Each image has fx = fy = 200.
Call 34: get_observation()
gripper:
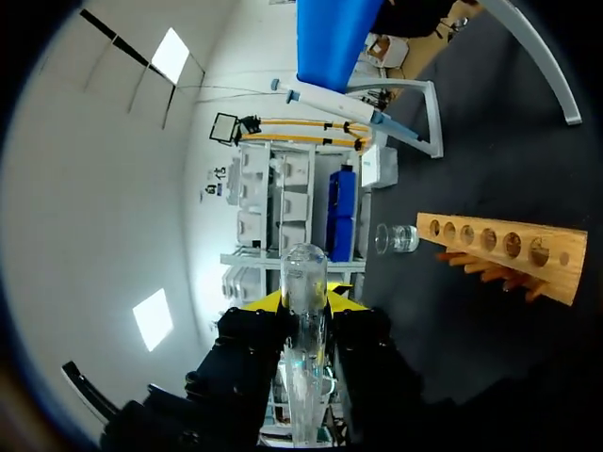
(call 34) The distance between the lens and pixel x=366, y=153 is 0.6 m.
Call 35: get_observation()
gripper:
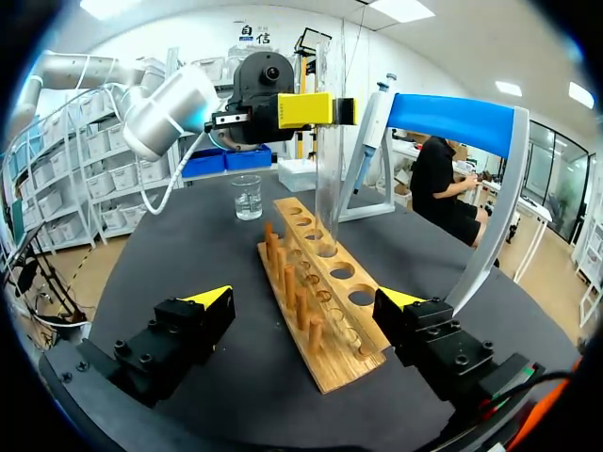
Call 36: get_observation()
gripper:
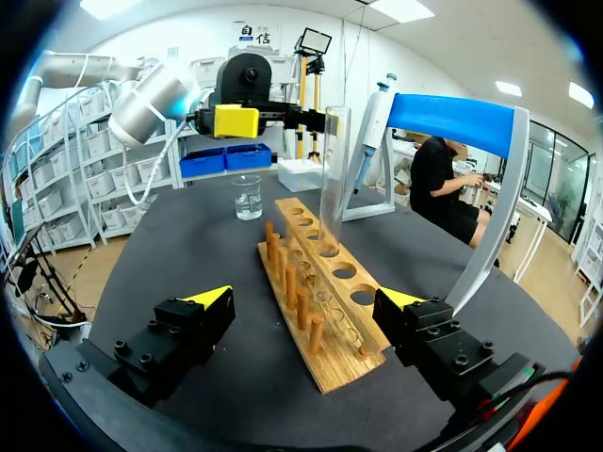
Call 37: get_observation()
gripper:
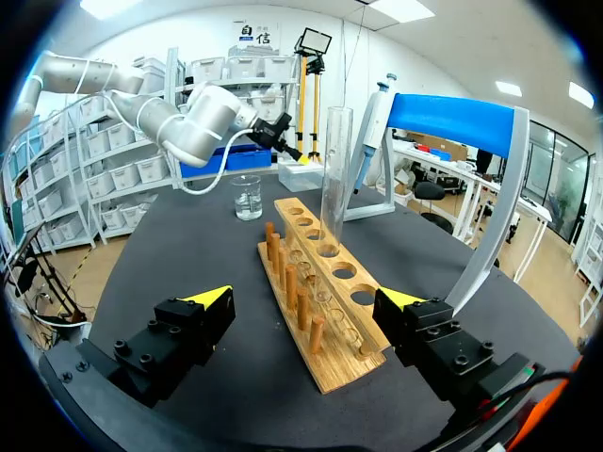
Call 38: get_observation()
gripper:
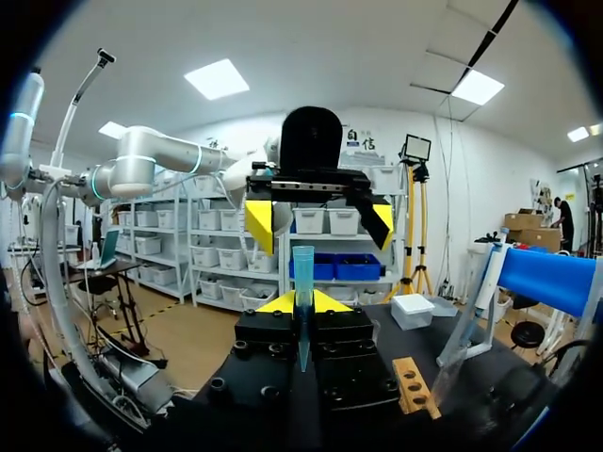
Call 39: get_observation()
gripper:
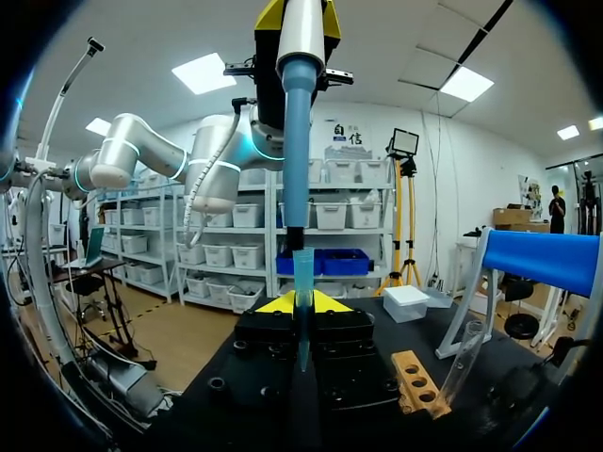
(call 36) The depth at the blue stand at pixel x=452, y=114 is 0.2 m.
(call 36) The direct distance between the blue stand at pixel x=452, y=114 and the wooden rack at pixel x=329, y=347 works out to 0.3 m.
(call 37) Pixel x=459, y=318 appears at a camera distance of 0.2 m.
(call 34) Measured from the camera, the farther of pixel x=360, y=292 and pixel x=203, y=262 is pixel x=203, y=262.
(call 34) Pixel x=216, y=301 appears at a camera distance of 2.5 m.
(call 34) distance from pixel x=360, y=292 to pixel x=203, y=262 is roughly 2.0 m
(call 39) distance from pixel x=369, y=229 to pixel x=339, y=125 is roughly 1.4 m
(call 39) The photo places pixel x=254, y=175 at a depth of 2.0 m.
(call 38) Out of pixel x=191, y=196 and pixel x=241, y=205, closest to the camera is pixel x=241, y=205.
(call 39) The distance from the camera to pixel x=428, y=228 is 2.2 m.
